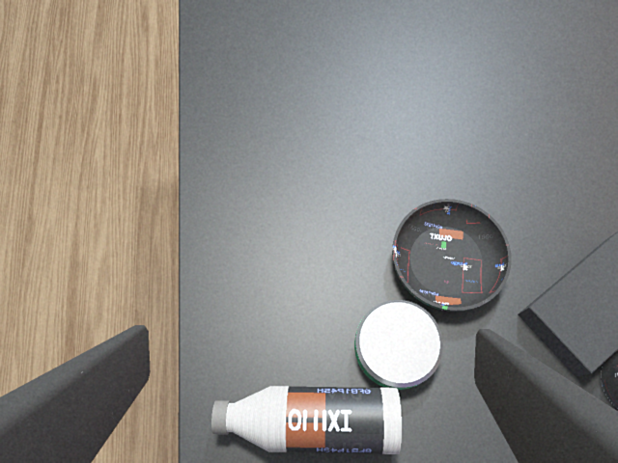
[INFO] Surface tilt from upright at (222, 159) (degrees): 90
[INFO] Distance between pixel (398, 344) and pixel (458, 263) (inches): 5
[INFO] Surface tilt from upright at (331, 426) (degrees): 76
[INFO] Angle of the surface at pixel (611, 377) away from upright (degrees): 0
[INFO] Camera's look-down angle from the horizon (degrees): 69
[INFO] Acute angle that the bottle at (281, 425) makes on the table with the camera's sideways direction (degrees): 1
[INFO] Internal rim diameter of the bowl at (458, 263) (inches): 5
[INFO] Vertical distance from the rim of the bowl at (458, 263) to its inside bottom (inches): 1
